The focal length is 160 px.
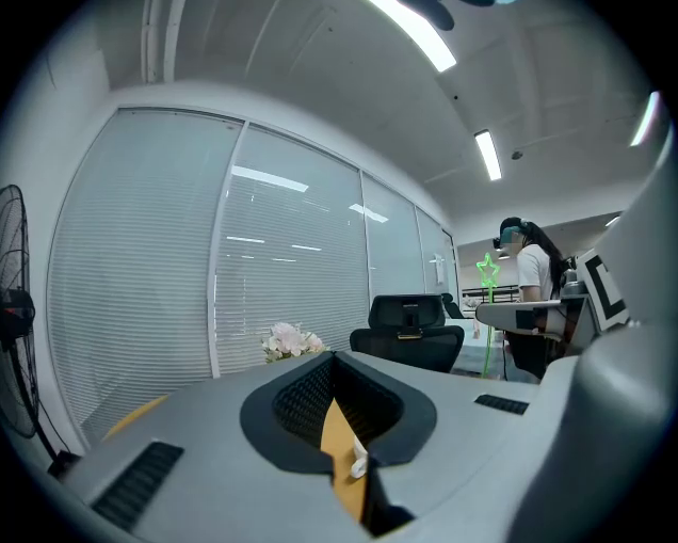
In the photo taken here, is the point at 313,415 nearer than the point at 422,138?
Yes

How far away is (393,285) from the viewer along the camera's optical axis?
5.165ft

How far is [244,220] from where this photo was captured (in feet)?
2.667

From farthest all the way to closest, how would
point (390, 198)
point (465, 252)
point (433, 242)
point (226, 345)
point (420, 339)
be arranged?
1. point (465, 252)
2. point (433, 242)
3. point (390, 198)
4. point (226, 345)
5. point (420, 339)

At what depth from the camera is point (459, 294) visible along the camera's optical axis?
3.278 metres

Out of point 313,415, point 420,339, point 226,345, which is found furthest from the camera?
point 226,345

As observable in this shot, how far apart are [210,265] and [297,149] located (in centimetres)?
107.0

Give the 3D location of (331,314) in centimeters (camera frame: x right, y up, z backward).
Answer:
(-5.5, -29.3, -108.0)

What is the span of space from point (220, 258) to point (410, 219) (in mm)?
2187

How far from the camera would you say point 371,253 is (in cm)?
141.9

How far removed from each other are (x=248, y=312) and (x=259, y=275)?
8.08 inches

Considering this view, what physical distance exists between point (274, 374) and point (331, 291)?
1.037 meters

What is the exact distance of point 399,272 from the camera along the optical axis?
5.458 feet

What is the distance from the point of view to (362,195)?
1.468 metres

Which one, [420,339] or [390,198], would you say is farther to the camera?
[390,198]

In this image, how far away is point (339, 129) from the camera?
1425 millimetres

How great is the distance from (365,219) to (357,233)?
19.4cm

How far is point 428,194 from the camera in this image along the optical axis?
2751 millimetres

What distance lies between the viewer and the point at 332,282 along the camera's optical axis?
3.682ft

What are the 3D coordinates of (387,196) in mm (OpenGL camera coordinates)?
(570, 878, -1752)

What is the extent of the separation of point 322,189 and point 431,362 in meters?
1.313

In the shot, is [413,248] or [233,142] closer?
[233,142]

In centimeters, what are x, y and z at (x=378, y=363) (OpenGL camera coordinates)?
(2.4, -5.5, -8.8)
